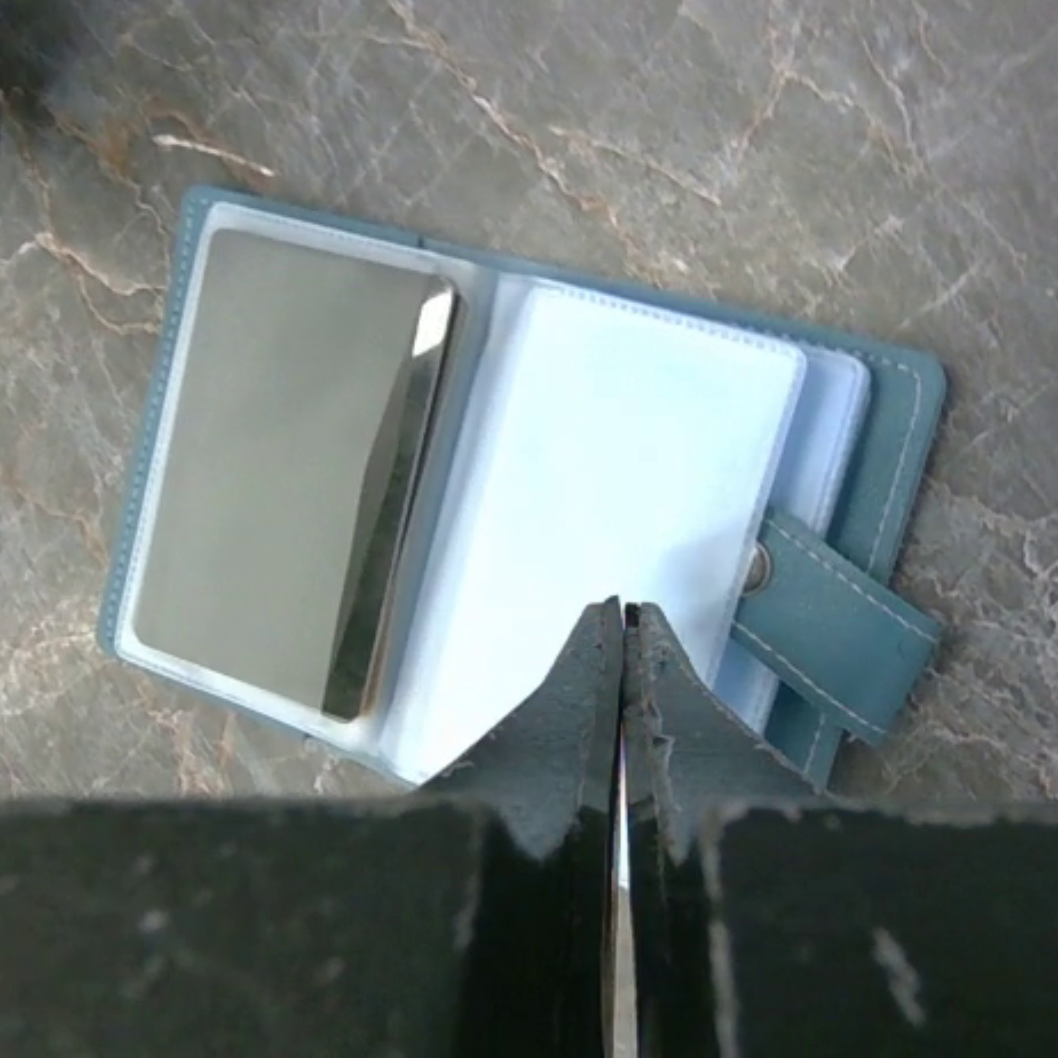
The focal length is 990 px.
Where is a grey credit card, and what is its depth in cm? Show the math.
Position in the image: (319, 337)
Edge pixels: (245, 681), (334, 255)
Apparent span = √((334 - 245)² + (681 - 255)²) = 435 px
Real span ≈ 8.5 cm
Depth = focal length × real span / apparent span = 990 × 8.5 / 435 = 19.3 cm
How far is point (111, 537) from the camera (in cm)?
22.3
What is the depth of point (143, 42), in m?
0.217
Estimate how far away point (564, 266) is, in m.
0.184
